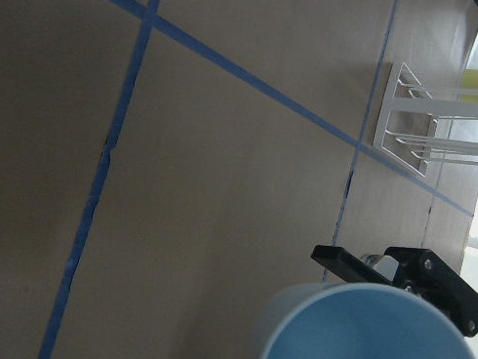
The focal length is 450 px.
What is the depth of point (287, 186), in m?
0.506
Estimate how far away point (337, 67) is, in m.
0.547
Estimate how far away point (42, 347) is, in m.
0.307
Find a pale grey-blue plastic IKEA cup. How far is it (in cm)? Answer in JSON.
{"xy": [351, 331], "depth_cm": 23.9}
